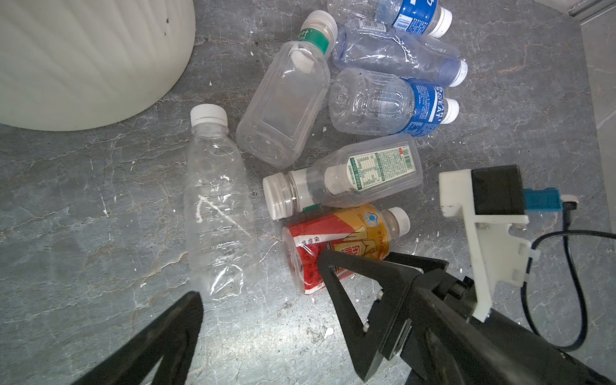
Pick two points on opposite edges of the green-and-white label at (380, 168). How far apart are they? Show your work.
Actual size ≈ 2.9 cm
Edges: (375, 152), (384, 182)
Size in the image = √((384 - 375)² + (182 - 152)²) = 31 px
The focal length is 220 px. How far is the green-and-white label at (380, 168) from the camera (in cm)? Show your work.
Depth = focal length × actual size / size in the image = 220 × 2.9 / 31 = 20.6 cm
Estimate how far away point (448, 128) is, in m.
0.325
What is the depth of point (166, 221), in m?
0.203
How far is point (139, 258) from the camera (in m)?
0.194
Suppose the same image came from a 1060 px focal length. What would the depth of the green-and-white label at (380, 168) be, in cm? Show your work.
Depth = focal length × actual size / size in the image = 1060 × 2.9 / 31 = 99.2 cm
